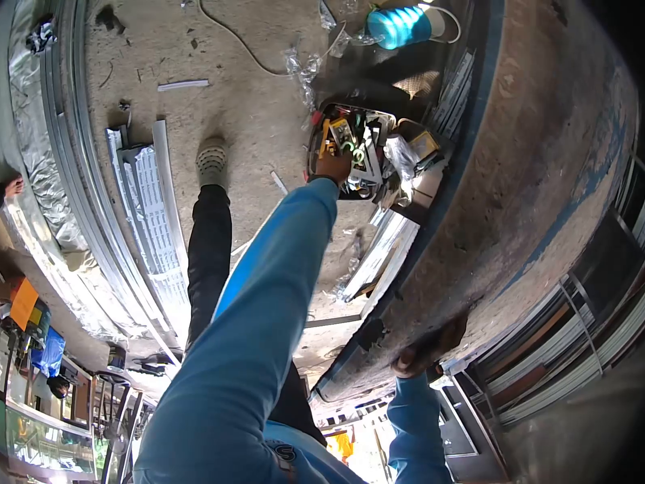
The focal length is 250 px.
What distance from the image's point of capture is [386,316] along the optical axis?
310 mm

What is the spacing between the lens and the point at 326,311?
1.767 metres

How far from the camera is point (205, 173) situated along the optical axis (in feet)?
2.489

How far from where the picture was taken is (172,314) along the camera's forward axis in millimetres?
1274

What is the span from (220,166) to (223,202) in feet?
0.412

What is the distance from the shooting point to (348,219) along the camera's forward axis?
1165mm

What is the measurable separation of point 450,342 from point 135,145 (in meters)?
1.017

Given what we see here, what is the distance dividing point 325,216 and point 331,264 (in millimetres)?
1044

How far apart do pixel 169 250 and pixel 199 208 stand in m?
0.397

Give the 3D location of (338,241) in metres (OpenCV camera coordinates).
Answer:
(0.084, 0.000, 1.290)

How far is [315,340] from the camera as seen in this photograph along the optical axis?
2107 millimetres

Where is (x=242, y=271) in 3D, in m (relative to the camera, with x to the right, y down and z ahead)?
(-0.104, 0.038, 0.310)

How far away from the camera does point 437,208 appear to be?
205 mm

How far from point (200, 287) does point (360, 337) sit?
1.401ft

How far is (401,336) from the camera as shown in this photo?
308 millimetres

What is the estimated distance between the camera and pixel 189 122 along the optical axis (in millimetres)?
669

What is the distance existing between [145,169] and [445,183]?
90.1 centimetres

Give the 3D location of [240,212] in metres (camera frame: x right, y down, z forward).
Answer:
(-0.339, -0.124, 0.984)
